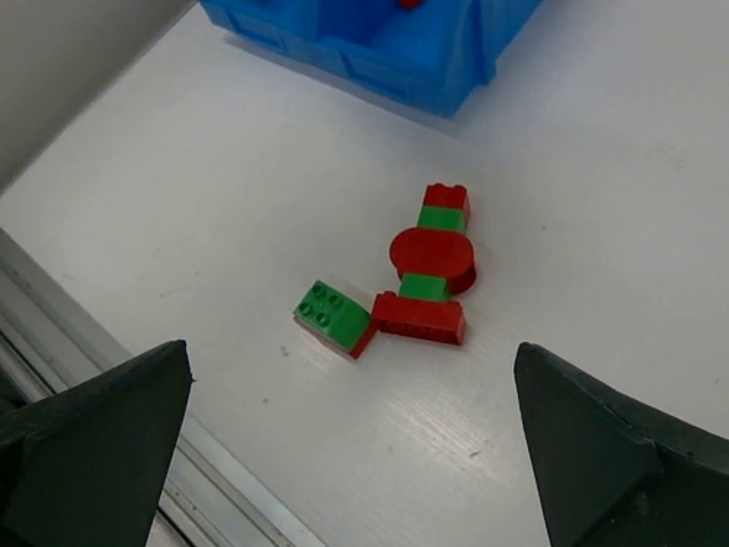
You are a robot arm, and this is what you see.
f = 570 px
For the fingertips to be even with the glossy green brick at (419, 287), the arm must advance 181 millimetres.
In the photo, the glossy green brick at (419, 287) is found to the right of the gripper.
